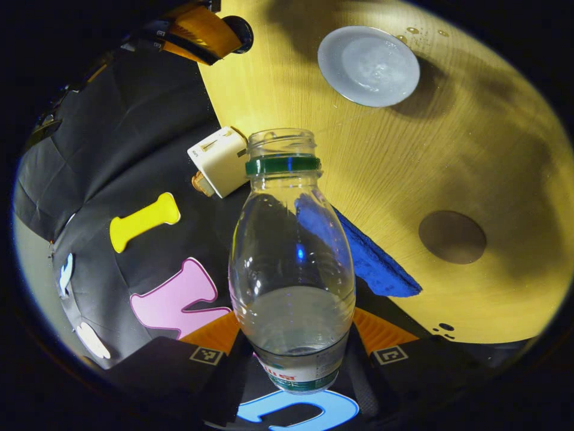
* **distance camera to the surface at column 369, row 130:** 18cm
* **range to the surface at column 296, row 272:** 7cm
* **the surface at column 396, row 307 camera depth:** 38cm
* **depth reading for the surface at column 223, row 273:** 43cm
